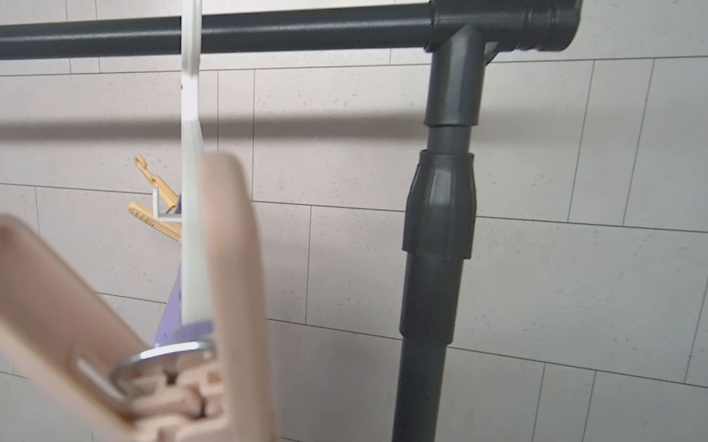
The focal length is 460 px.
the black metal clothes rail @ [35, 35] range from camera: 22 cm.
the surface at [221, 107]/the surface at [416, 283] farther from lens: The surface at [221, 107].
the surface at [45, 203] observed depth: 47 cm.
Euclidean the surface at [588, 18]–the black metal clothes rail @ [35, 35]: 40 cm.
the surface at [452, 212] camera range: 24 cm.
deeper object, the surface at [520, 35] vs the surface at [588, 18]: The surface at [588, 18].
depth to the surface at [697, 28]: 41 cm.
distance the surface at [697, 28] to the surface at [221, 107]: 36 cm.
